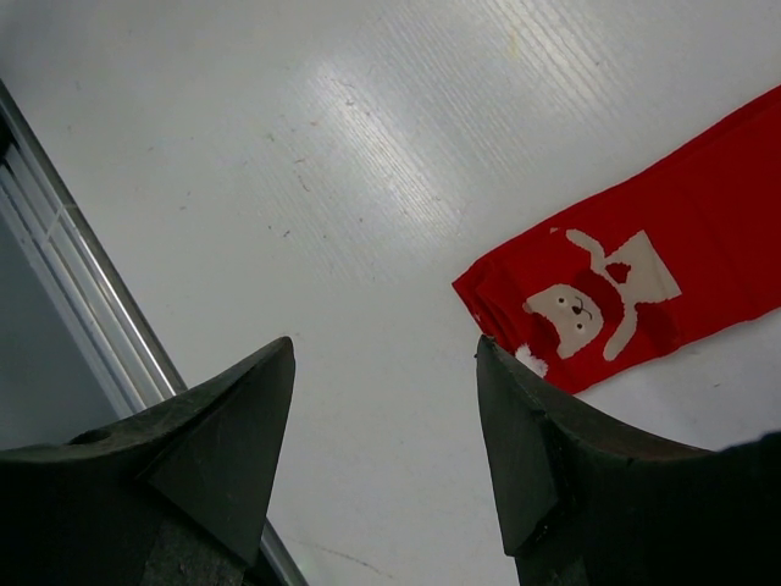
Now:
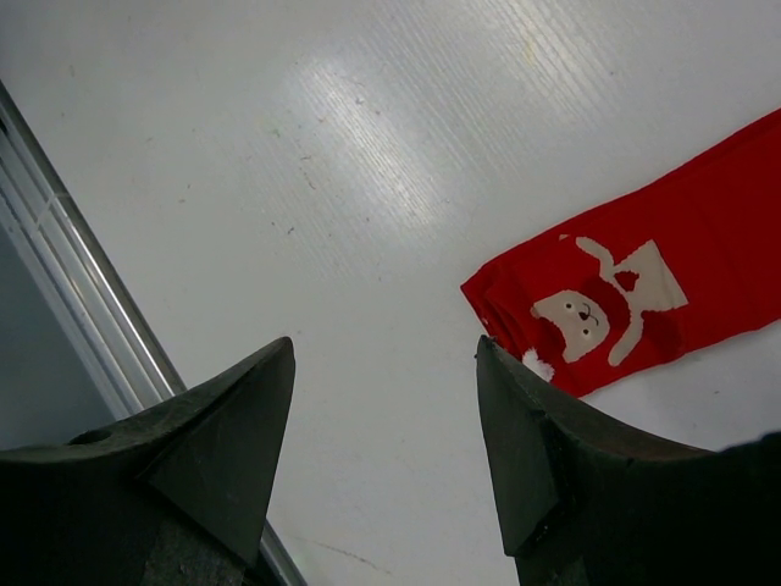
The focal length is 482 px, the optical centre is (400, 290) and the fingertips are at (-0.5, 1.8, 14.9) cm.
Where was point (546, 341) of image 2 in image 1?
[540, 336]
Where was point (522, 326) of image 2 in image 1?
[514, 321]
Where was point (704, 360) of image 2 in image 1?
[701, 353]
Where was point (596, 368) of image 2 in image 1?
[591, 363]
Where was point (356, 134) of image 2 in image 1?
[348, 136]
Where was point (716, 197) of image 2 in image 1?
[707, 184]
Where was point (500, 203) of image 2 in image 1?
[491, 198]
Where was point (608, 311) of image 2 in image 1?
[601, 305]
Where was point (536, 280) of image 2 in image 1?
[528, 275]
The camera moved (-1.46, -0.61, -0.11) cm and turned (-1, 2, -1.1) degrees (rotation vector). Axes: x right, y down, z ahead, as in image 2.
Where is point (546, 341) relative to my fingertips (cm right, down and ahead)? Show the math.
In image 1: (540, 336)
Lens distortion: small
Corrected for the turn = (540, 336) rotated by (1, -2, 1.1) degrees = (521, 330)
Disparity in x = 521 − 546 = -25 px
Pixels from centre = 521 − 400 = 121 px
Depth = (focal length × move right − pixels from centre × move ahead) ÷ disparity = (482 × (-1.46) − 121 × (-0.11)) ÷ (-25) = (-703.72 − (-13.31)) ÷ (-25) = -690.41 ÷ (-25) = 27.6 cm
Right of the camera = (x − centre x) × depth ÷ focal length = (546 − 400) × 27.6 ÷ 482 = 8.4 cm
Down from the camera = (y − centre y) × depth ÷ focal length = (341 − 290) × 27.6 ÷ 482 = 2.9 cm
Offset = (right, down, depth) − fingertips = (8.4, 2.9, 27.6) − (-0.5, 1.8, 14.9) = (8.9, 1.1, 12.7) cm
Between the fingers? no
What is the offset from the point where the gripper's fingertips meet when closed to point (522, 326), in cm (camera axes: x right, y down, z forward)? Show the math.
In image 1: (514, 321)
Lens distortion: small
Corrected for the turn = (514, 321) rotated by (1, -2, 1.1) degrees = (496, 314)
Disparity in x = 496 − 522 = -26 px
Pixels from centre = 496 − 400 = 96 px
Depth = (focal length × move right − pixels from centre × move ahead) ÷ disparity = (482 × (-1.46) − 96 × (-0.11)) ÷ (-26) = (-703.72 − (-10.56)) ÷ (-26) = -693.16 ÷ (-26) = 26.7 cm
Right of the camera = (x − centre x) × depth ÷ focal length = (522 − 400) × 26.7 ÷ 482 = 6.8 cm
Down from the camera = (y − centre y) × depth ÷ focal length = (326 − 290) × 26.7 ÷ 482 = 2.0 cm
Offset = (right, down, depth) − fingertips = (6.8, 2.0, 26.7) − (-0.5, 1.8, 14.9) = (7.3, 0.2, 11.8) cm
Between the fingers? no
